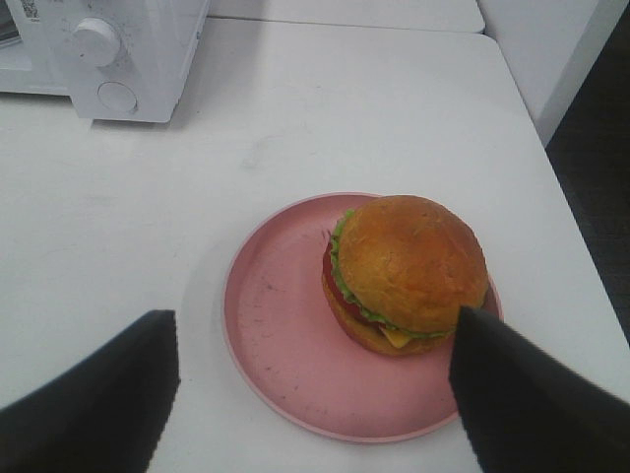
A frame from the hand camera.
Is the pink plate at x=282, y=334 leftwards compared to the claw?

Yes

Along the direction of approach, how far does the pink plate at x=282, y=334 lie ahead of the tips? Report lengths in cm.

22.1cm

